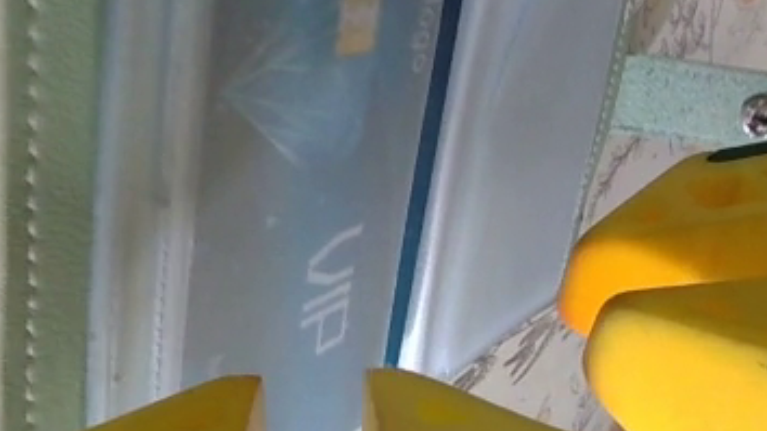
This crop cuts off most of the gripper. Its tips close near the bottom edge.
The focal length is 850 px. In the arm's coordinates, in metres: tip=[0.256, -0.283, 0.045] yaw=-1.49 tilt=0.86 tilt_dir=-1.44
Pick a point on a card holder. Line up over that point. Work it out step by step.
Card holder: pixel (304, 87)
Going straight down, the gripper lands at: (191, 338)
Error right in the picture ~ 0.021 m
Error up in the picture ~ 0.027 m
Picture right, in the arm's axes = (cos(yaw), sin(yaw)) = (cos(-1.49), sin(-1.49)) = (0.081, -0.997)
Picture up, in the arm's axes = (-sin(yaw), cos(yaw)) = (0.997, 0.081)
Move = error right * picture right + error up * picture up = 0.021 * (0.081, -0.997) + 0.027 * (0.997, 0.081) = (0.029, -0.019) m
New position = tip + move = (0.256, -0.283) + (0.029, -0.019) = (0.285, -0.302) m
Distance to move = sqrt(0.029**2 + (-0.019)**2) = 0.035 m
Lined up to begin with (within 0.02 m)? 0.035 >= 0.02, so no
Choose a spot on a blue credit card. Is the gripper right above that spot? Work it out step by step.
Blue credit card: pixel (332, 33)
Going straight down, the gripper lands at: (191, 338)
Error right in the picture ~ 0.027 m
Error up in the picture ~ 0.034 m
Picture right, in the arm's axes = (cos(yaw), sin(yaw)) = (cos(-1.49), sin(-1.49)) = (0.081, -0.997)
Picture up, in the arm's axes = (-sin(yaw), cos(yaw)) = (0.997, 0.081)
Move = error right * picture right + error up * picture up = 0.027 * (0.081, -0.997) + 0.034 * (0.997, 0.081) = (0.036, -0.024) m
New position = tip + move = (0.256, -0.283) + (0.036, -0.024) = (0.292, -0.307) m
Distance to move = sqrt(0.036**2 + (-0.024)**2) = 0.043 m
Lined up (within 0.02 m)? 0.043 >= 0.02, so no
